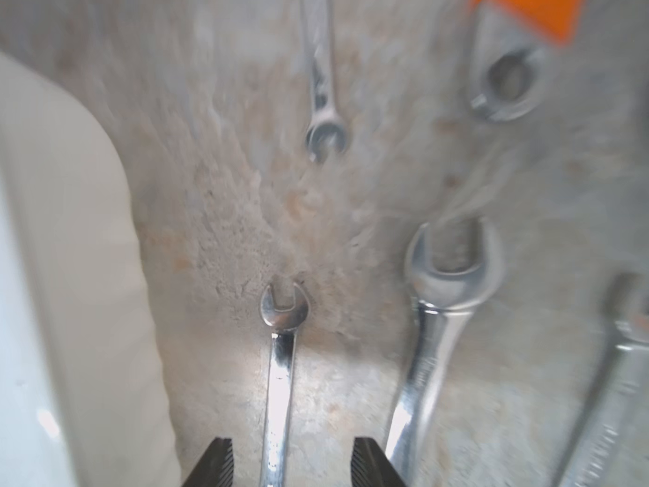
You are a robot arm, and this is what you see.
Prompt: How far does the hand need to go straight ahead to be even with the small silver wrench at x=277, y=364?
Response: Approximately 3.7 centimeters.

